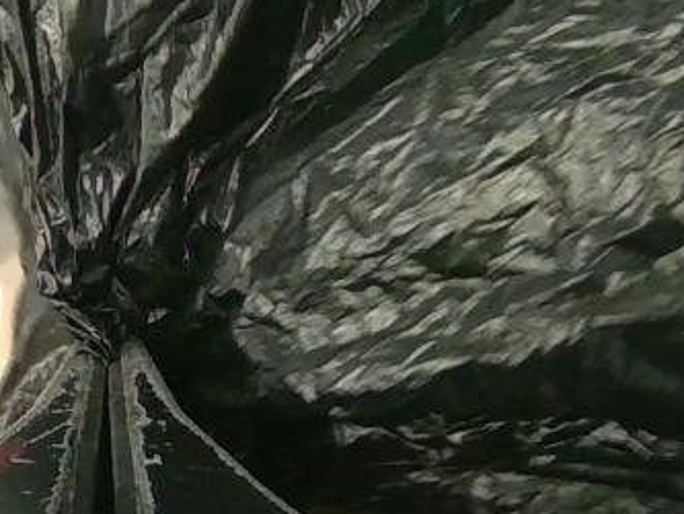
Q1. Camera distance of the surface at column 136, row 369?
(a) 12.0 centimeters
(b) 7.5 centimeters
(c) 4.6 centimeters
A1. a

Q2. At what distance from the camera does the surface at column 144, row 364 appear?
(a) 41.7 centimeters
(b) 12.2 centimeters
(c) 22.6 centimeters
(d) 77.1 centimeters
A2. b

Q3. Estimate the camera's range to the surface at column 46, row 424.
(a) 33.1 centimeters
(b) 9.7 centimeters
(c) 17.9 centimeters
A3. b

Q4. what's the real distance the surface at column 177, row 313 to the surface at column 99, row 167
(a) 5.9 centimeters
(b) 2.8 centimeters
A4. b

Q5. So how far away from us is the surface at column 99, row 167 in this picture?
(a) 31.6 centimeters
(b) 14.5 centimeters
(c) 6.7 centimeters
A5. b

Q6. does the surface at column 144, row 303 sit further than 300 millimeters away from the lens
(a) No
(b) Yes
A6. a

